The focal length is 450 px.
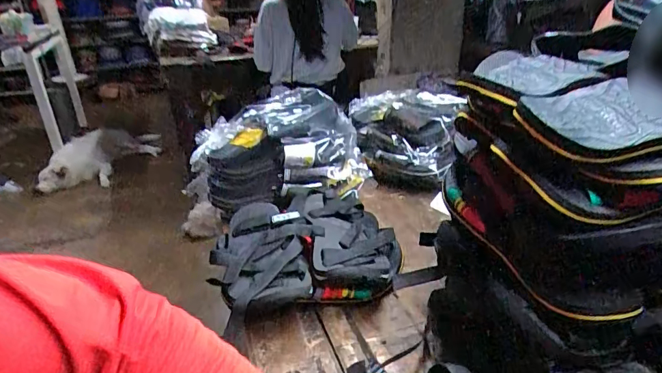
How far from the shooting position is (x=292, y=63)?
4.668 feet

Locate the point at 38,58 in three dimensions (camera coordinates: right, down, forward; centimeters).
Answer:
(-112.6, -49.3, 174.6)

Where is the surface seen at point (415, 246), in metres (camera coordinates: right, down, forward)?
(0.135, 0.097, 0.725)

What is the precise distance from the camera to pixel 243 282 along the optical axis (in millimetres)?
562

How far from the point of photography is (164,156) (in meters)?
2.25

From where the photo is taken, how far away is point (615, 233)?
0.37 m

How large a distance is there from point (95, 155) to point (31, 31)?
1.725 feet

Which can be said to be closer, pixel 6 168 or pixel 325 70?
pixel 325 70

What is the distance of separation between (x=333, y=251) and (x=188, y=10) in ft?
3.90

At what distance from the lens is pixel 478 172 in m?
0.46

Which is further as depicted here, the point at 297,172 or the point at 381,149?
the point at 381,149

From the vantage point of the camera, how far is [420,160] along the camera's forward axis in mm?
819

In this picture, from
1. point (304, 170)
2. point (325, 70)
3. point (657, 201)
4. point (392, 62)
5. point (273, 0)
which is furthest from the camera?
point (392, 62)

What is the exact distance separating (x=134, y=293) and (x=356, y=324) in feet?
1.07

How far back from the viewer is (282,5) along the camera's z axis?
113.9 centimetres

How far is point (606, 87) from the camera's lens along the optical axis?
39.3cm

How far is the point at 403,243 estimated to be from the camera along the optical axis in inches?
28.64

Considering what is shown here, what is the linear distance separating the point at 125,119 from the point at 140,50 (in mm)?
758

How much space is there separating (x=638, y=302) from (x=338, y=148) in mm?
468

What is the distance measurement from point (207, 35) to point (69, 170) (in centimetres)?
89.9

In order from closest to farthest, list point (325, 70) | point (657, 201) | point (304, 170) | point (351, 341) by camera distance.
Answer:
point (657, 201)
point (351, 341)
point (304, 170)
point (325, 70)

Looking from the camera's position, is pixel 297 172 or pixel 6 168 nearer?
pixel 297 172

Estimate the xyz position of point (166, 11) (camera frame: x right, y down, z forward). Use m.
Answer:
(-0.552, -0.587, 1.520)
